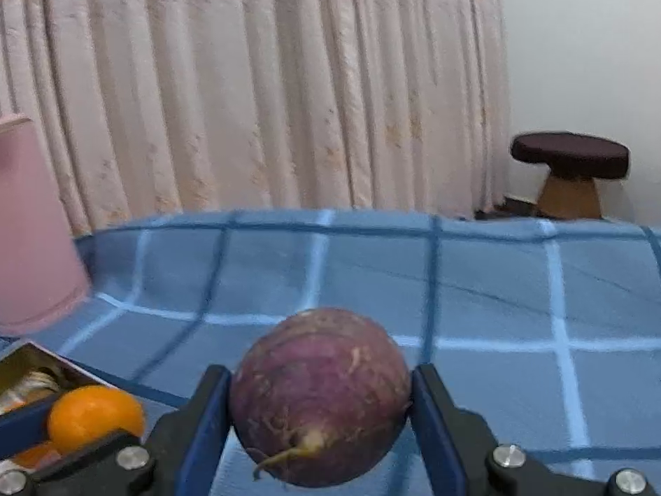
Which image half, right or left, should the arm drop a lid in so it shares a side with the part of the tin at (16,378)? Return JSON.
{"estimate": "left"}
If the robot turns its camera a little to the left, does the tin at (16,378) move toward the middle of the view? Return JSON.
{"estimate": "yes"}
